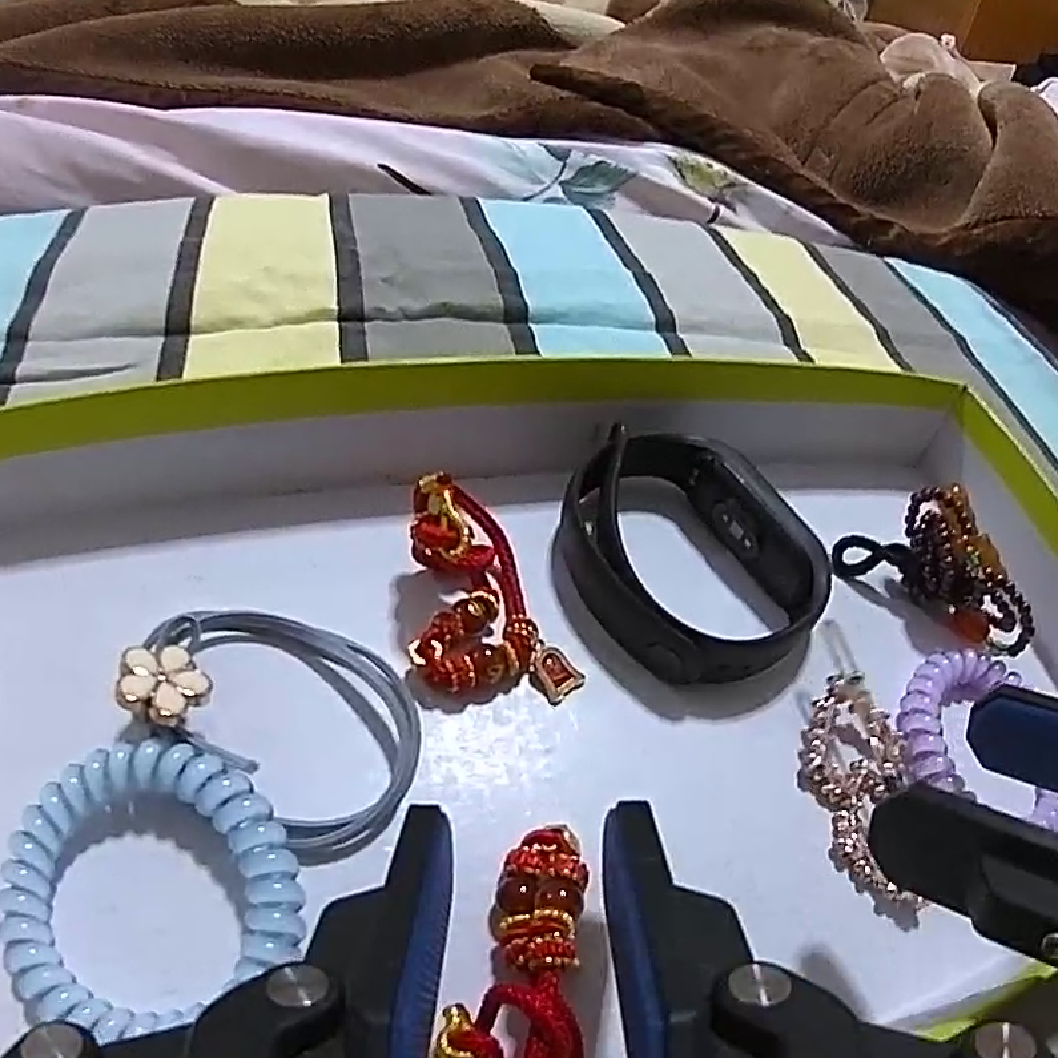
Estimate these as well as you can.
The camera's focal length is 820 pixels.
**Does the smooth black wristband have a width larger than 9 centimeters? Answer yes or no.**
No.

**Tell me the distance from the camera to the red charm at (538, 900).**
Approximately 12.5 centimeters.

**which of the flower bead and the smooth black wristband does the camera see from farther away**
The smooth black wristband.

